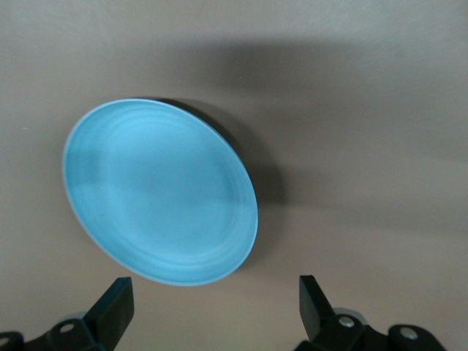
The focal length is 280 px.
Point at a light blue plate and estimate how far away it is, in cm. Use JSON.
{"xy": [159, 190], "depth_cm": 29.0}
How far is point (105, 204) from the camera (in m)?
0.311
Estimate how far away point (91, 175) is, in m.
0.297
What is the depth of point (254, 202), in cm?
25.6
